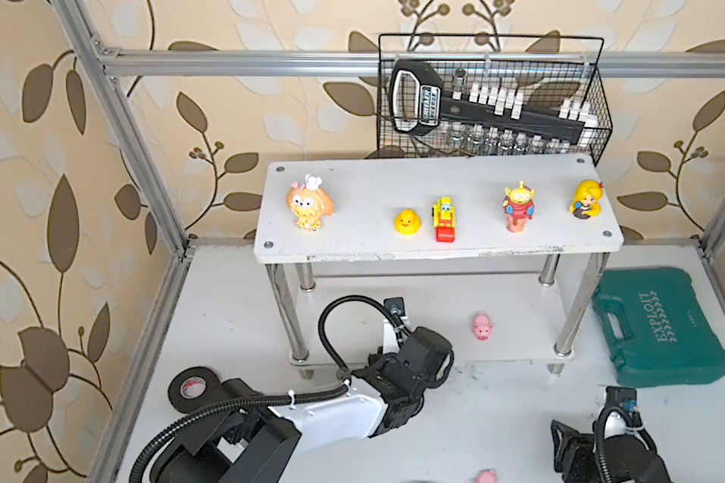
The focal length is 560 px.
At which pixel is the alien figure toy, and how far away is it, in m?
(519, 205), 0.719 m
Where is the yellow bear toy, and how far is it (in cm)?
(586, 203), 76.0 cm
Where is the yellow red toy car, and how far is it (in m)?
(444, 210), 0.750 m
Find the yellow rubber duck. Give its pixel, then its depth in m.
(407, 221), 0.739 m
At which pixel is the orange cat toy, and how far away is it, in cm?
(308, 204), 72.5 cm
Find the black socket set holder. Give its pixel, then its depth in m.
(421, 103), 0.871 m
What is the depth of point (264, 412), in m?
0.524
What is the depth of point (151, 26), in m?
0.902
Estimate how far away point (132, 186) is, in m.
1.097
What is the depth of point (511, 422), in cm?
95.6
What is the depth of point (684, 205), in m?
1.177
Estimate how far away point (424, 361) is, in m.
0.730
